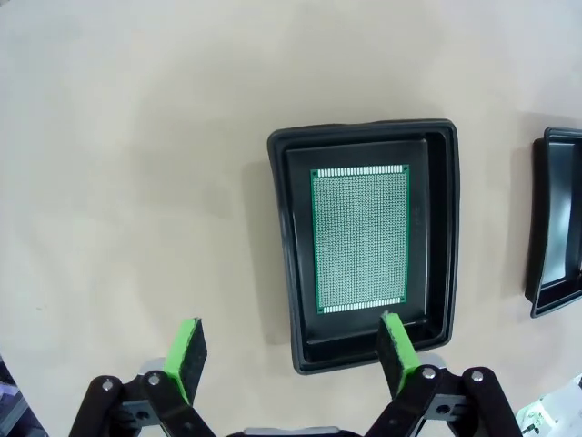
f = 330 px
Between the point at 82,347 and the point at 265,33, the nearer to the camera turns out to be the point at 265,33.
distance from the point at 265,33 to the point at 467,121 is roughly 18.1 centimetres
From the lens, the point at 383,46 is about 22.5 centimetres away.
